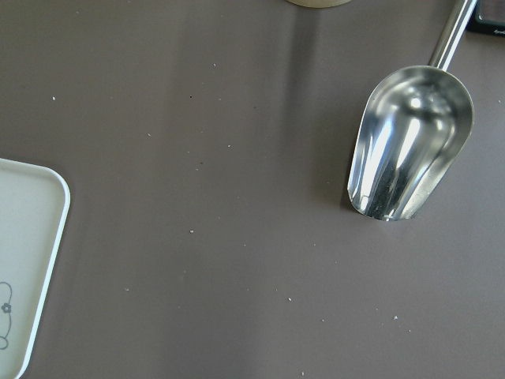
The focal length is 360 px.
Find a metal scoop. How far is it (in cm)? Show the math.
Location: (418, 116)
Edge pixels: (381, 81), (466, 138)
Apparent size = sqrt((466 - 381)^2 + (138 - 81)^2) = 102 px
Real size: about 9.5 cm
Depth = focal length * real size / apparent size = 360 * 9.5 / 102 = 33.5 cm
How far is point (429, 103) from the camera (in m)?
0.353
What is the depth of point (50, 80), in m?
0.400
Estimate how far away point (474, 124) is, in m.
0.377
